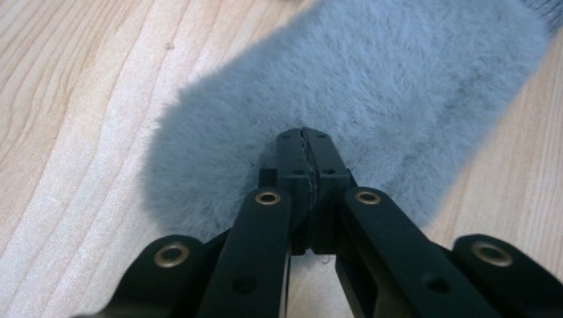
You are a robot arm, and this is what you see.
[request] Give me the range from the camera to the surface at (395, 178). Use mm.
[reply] approximately 122 mm
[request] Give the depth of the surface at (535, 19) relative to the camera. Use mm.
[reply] approximately 163 mm
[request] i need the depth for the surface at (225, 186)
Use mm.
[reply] approximately 107 mm
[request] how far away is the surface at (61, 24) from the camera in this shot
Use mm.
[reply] approximately 131 mm
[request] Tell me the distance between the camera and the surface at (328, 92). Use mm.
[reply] approximately 133 mm
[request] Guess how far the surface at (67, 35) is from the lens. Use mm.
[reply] approximately 130 mm
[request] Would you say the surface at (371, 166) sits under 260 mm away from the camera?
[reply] yes
